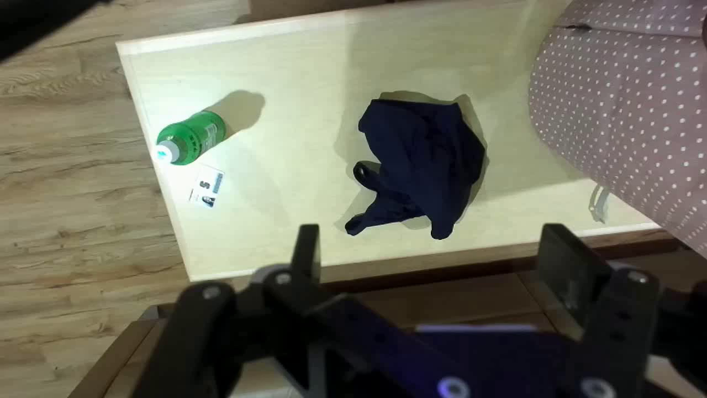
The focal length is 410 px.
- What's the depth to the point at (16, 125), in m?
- 1.230m
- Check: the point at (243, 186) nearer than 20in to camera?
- no
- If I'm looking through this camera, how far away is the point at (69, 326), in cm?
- 147.2cm
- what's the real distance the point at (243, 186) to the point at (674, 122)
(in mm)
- 684mm
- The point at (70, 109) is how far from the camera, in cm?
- 121.2cm
